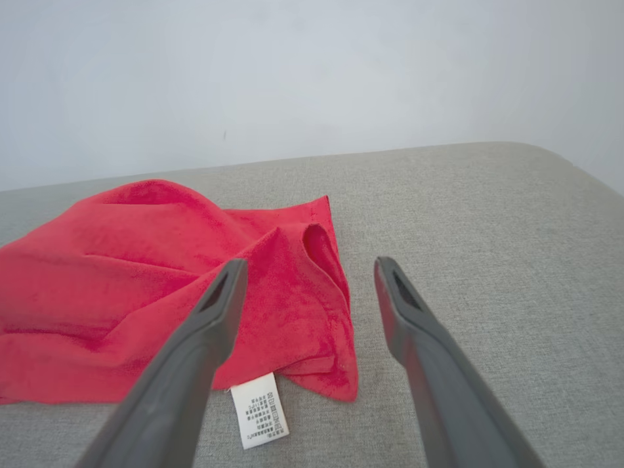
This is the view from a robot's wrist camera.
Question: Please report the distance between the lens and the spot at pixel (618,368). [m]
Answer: It's about 0.165m away.

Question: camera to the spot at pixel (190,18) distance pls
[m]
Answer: I'd estimate 0.506m.

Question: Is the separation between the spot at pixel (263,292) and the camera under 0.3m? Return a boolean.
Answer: True

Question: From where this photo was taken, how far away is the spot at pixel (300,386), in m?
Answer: 0.178m, roughly.

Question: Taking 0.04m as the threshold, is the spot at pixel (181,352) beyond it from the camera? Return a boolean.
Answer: True

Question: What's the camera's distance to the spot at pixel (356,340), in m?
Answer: Maybe 0.195m.

